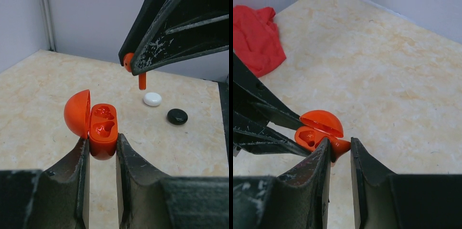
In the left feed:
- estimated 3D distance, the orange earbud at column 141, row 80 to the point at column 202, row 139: 342 mm
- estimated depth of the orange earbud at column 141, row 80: 155 mm
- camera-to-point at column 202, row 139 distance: 434 mm
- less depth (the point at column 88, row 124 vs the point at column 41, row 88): the point at column 88, row 124
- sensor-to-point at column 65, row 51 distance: 839 mm
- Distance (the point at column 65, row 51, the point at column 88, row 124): 793 mm
